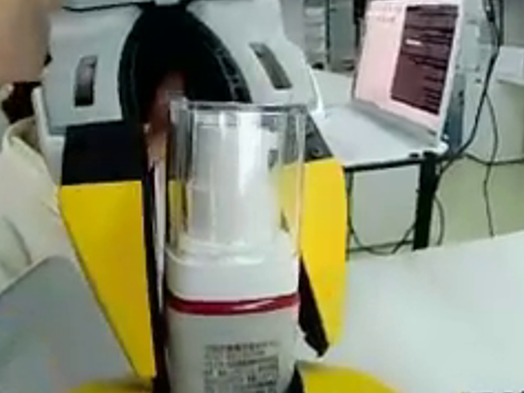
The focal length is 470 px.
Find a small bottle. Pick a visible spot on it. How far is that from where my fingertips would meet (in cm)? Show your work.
Where the fingertips would meet: at (270, 356), depth ≈ 12.8 cm
Small bottle: at (235, 153), depth ≈ 8.9 cm
Forward = object depth − fingertip depth = 8.9 − 12.8 = -3.9 cm
Right of the fingertips ≈ -1.0 cm
Down from the fingertips ≈ -5.8 cm
Straight-line distance = √(forward² + right² + down²) = √((-3.9)² + (-1.0)² + (-5.8)²) = 7.1 cm
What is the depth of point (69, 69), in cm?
14.1
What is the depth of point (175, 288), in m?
0.090
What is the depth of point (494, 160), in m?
3.317
